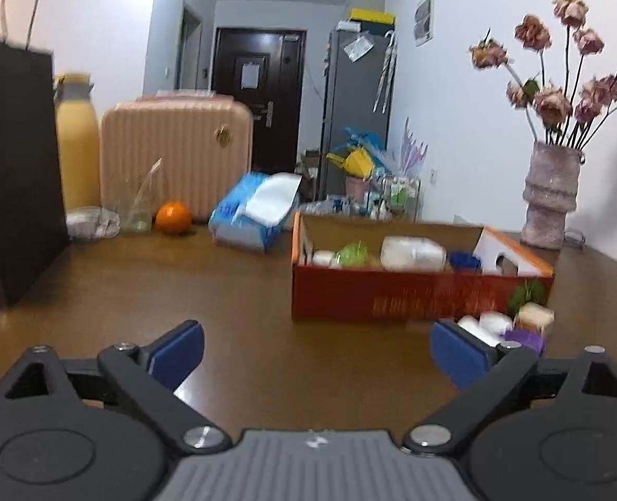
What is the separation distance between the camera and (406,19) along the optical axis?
8.557ft

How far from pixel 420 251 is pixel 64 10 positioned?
3352 millimetres

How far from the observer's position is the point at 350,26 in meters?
2.909

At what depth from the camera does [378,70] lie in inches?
119.38

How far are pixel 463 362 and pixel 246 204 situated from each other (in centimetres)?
55.8

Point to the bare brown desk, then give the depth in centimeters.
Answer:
(243, 298), 47.4 centimeters

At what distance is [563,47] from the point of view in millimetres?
892

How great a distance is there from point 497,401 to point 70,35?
3442 mm

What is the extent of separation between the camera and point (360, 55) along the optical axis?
2978mm

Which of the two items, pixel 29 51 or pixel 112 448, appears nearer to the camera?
pixel 112 448

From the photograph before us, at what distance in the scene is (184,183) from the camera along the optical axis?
711 millimetres

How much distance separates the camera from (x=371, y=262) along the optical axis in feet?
2.031

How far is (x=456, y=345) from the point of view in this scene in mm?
118

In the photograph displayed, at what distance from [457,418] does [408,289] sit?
0.360 m

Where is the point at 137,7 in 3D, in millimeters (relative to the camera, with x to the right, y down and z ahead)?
(-1329, -1829, 2326)

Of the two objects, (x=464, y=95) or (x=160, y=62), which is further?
(x=160, y=62)

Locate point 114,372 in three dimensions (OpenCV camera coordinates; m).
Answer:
(-0.046, 0.029, 0.080)
